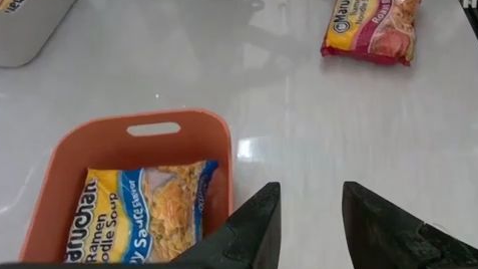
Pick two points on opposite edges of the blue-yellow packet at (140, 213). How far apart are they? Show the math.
True size ~ 9.9 cm
Endpoints: (73, 218), (203, 210)
Size in the image = sqrt((203 - 73)**2 + (218 - 210)**2) = 130 px
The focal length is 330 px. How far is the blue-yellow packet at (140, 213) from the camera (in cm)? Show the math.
Distance from the camera = focal length * true size / size in the image = 330 * 9.9 / 130 = 25.1 cm
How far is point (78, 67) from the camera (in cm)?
41.5
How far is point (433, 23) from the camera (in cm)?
42.9
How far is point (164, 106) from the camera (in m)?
0.38
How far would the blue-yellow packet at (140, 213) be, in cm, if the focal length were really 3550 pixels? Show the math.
Distance from the camera = focal length * true size / size in the image = 3550 * 9.9 / 130 = 270.3 cm
